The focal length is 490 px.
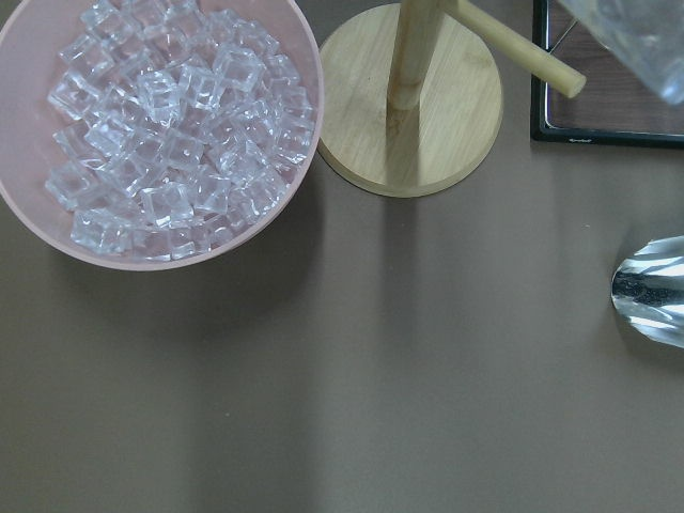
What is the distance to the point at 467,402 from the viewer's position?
35.7 cm

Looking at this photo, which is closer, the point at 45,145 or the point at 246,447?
the point at 45,145

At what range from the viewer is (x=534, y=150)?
379 millimetres

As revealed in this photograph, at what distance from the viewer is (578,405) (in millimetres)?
356

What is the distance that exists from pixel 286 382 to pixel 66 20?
28.1 centimetres

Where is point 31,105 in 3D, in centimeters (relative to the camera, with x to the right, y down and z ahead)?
(-20.0, -9.6, 31.6)

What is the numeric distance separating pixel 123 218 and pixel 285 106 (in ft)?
0.41

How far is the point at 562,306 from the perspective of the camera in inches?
14.37

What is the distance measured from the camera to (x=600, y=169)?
0.38 meters

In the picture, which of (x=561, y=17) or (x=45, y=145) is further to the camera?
(x=561, y=17)

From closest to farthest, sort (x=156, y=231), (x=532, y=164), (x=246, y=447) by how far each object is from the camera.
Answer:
(x=156, y=231) → (x=246, y=447) → (x=532, y=164)

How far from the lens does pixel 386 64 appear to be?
37.6 cm

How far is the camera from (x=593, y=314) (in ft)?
1.20

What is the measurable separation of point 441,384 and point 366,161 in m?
0.17

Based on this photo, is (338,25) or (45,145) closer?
(45,145)

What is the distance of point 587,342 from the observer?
0.36 metres

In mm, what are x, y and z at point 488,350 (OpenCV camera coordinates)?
(107, 70, 362)

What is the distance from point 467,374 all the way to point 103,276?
28.0 cm

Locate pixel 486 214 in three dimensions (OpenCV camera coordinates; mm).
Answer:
(108, -31, 374)

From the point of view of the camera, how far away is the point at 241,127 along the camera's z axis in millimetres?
324

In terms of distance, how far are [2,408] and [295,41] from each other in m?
0.33

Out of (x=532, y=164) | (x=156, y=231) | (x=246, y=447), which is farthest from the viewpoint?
(x=532, y=164)

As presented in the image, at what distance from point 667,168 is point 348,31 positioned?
10.45 inches
